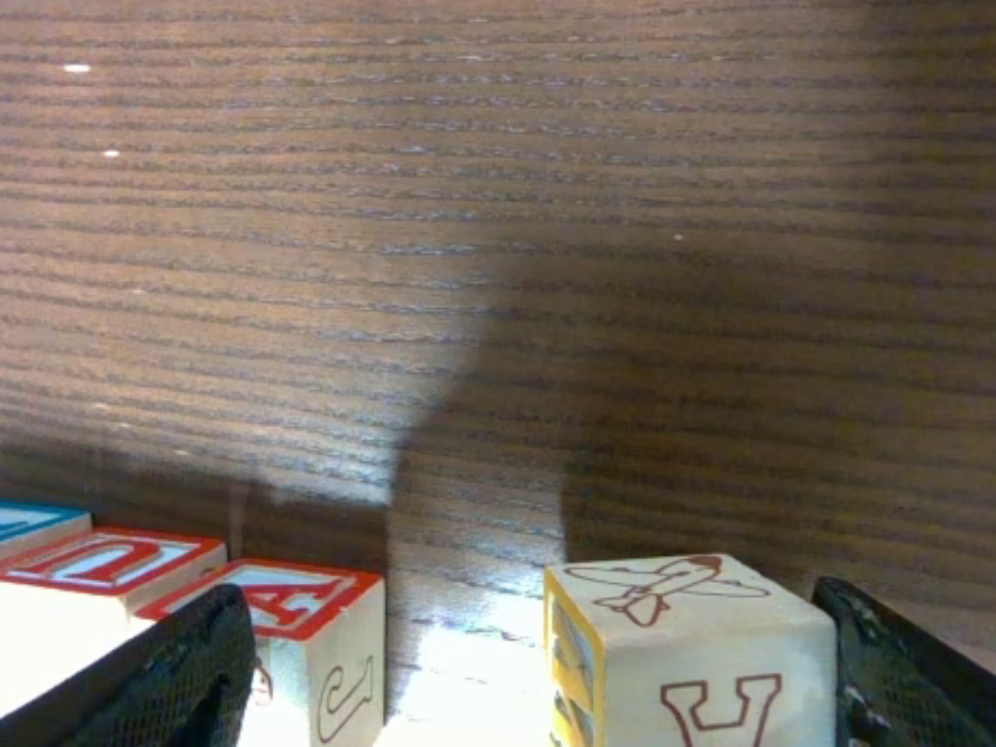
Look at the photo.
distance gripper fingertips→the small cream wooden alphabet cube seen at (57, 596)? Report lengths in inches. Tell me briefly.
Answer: Around 2.8 in, I'd say.
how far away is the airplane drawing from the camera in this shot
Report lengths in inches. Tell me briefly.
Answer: 4.0 in from the camera.
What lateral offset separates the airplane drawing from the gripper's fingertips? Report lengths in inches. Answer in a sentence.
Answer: It comes to 1.0 in to the right.
